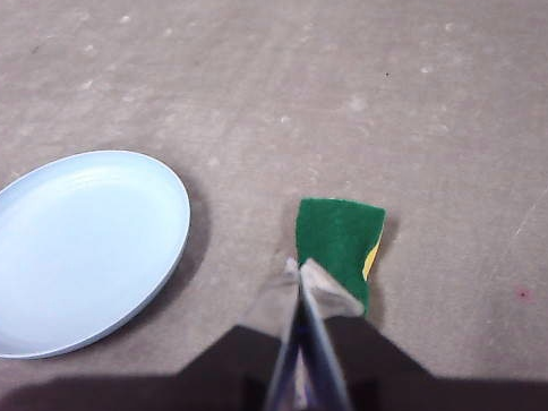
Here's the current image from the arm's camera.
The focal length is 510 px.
Question: Range to the surface at (429, 349), in millimetres? Return JSON.
Answer: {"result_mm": 340}

Question: What's the distance from my viewpoint to the surface at (356, 374), in millimetres? Return JSON.
Answer: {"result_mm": 80}

Question: Give me the depth of the surface at (348, 121). In millimetres, please. Return JSON.
Answer: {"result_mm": 492}

Question: distance camera the surface at (390, 375)
In millimetres, please. Return JSON.
Answer: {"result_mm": 81}

